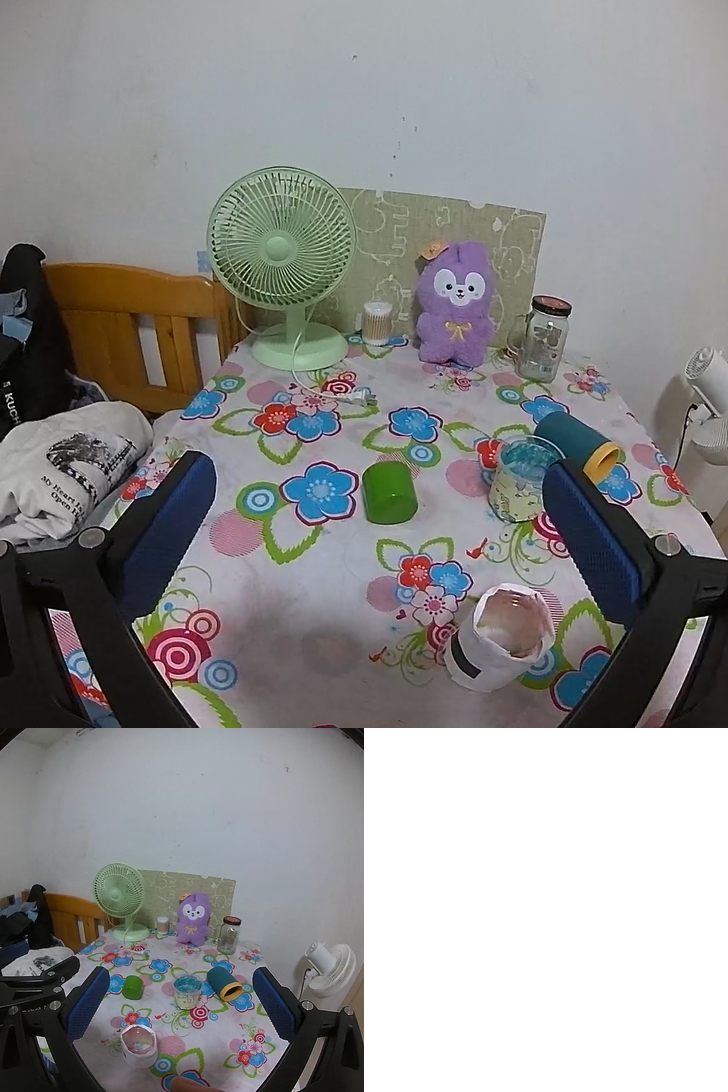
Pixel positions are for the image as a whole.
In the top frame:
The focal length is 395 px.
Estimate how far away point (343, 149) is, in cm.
66.0
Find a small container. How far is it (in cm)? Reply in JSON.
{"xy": [378, 321], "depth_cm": 74.3}
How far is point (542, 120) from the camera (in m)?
0.610
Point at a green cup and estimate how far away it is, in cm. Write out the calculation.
Location: (389, 493)
Edges: (362, 497), (415, 488)
Size in the image = √((415 - 362)² + (497 - 488)²) = 54 px
True size ≈ 5.2 cm
Distance from the camera = focal length · true size / size in the image = 395 · 5.2 / 54 = 38.0 cm
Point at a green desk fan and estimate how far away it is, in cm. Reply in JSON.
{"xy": [286, 274], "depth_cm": 54.3}
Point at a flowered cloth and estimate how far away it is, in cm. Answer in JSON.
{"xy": [309, 601], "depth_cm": 28.3}
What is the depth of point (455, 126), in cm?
63.1
